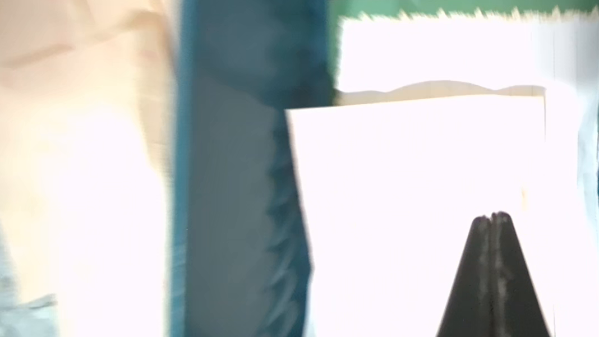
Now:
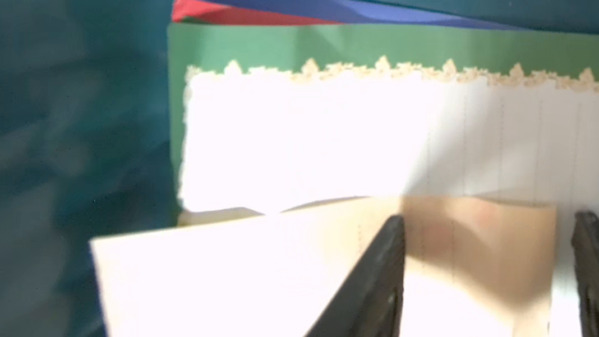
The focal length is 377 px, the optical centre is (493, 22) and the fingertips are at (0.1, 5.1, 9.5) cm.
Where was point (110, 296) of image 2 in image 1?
[296, 142]
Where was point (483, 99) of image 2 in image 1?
[498, 28]
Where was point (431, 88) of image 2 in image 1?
[469, 23]
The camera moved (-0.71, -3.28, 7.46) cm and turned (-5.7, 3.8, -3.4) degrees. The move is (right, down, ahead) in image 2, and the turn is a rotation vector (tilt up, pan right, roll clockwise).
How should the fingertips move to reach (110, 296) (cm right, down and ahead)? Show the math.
Match in image 1: (296, 142)
Lens distortion: small
Without the rotation = (296, 142) rotated by (5.7, -3.8, 3.4) degrees = (263, 93)
Disparity in y = 93 - 296 = -203 px
Pixels from centre = 93 - 22 = 71 px
Depth = (focal length · move down - pixels from centre · move ahead) / disparity = (377 · (-3.28) - 71 · 7.46) / (-203) = (-1236.56 - 529.66) / (-203) = -1766.22 / (-203) = 8.7 cm
Right of the camera ≈ -8.9 cm
Down from the camera ≈ 5.9 cm
From the fingertips = (right, down, depth) - fingertips = (-8.9, 5.9, 8.7) - (0.1, 5.1, 9.5) = (-9.0, 0.8, -0.8) cm
Would the fingertips close on that exact spot? no
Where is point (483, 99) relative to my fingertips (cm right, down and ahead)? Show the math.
Match in image 1: (498, 28)
Lens distortion: small
Without the rotation = (498, 28) rotated by (5.7, -3.8, 3.4) degrees = (474, -10)
Disparity in y = -10 - 99 = -109 px
Pixels from centre = -10 - 22 = -32 px
Depth = (focal length · move down - pixels from centre · move ahead) / disparity = (377 · (-3.28) - (-32) · 7.46) / (-109) = (-1236.56 - (-238.72)) / (-109) = -997.84 / (-109) = 9.2 cm
Right of the camera ≈ -0.3 cm
Down from the camera ≈ 1.7 cm
From the fingertips = (right, down, depth) - fingertips = (-0.3, 1.7, 9.2) - (0.1, 5.1, 9.5) = (-0.4, -3.4, -0.3) cm
Would the fingertips close on that exact spot? no
